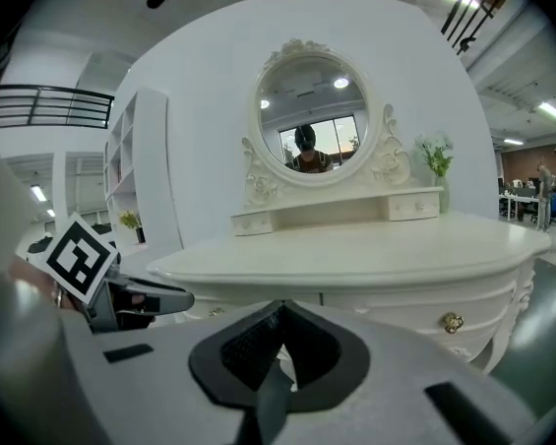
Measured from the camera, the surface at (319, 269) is 8 inches away.
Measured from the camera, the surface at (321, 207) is 20 inches away.
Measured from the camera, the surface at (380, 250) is 8 inches away.
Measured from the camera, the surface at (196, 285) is 10 inches away.
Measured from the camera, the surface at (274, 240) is 17 inches away.
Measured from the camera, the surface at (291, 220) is 22 inches away.
